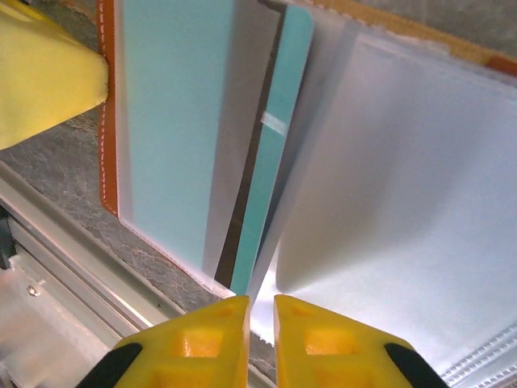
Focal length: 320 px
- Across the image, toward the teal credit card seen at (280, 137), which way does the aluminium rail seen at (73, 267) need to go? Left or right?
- right
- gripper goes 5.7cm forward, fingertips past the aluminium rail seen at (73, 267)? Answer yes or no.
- no
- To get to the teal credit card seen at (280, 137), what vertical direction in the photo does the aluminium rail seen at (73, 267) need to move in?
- up
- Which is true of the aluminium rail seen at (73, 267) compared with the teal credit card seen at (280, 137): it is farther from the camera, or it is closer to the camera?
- farther
